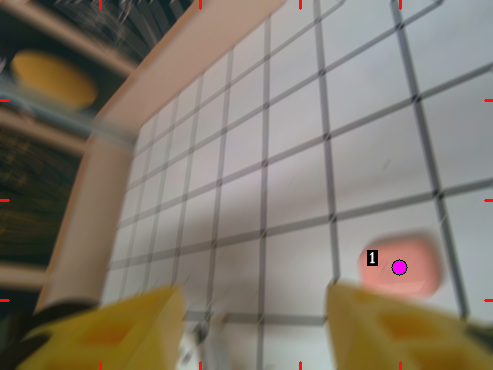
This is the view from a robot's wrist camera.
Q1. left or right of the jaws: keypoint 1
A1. right

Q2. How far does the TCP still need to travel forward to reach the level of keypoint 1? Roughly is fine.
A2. around 12 cm

